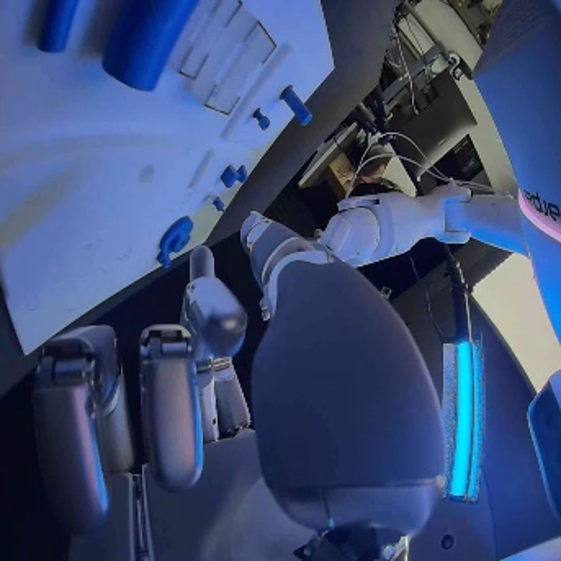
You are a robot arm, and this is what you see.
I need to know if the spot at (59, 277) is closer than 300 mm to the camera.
Yep
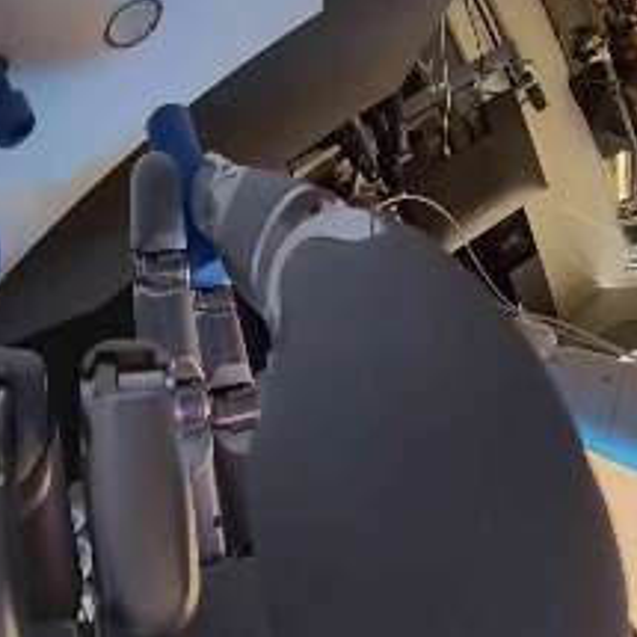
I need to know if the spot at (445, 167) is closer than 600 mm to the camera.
Nope
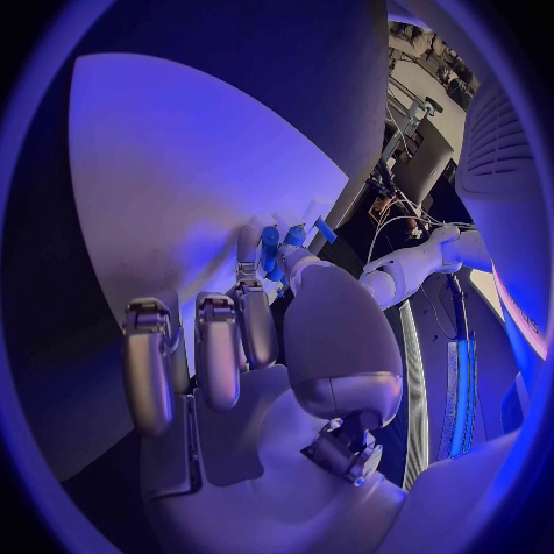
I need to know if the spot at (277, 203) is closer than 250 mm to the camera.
Yep
